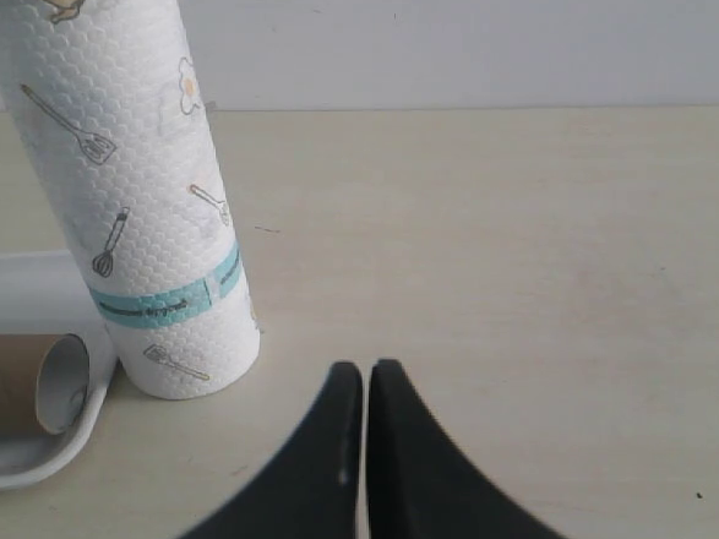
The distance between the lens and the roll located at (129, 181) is 26 cm.
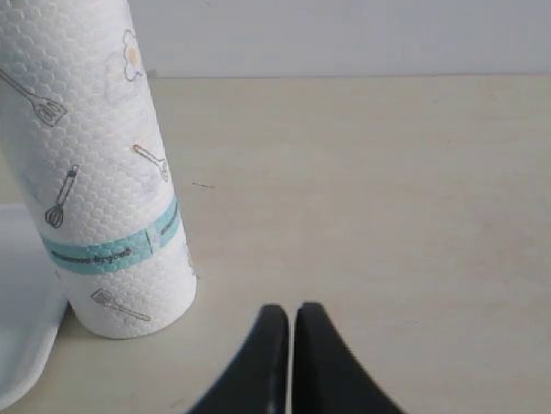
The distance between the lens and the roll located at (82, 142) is 27 cm.
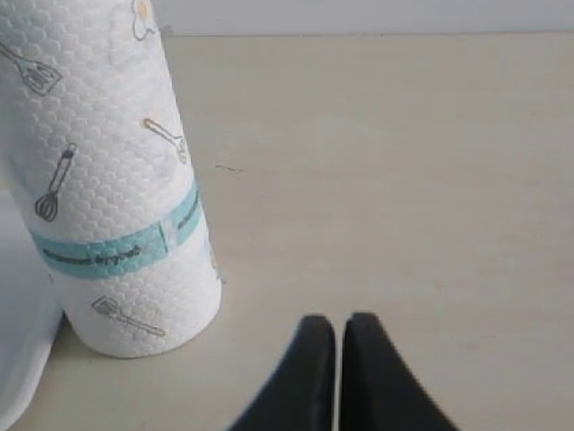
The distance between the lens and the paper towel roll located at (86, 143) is 28 cm.
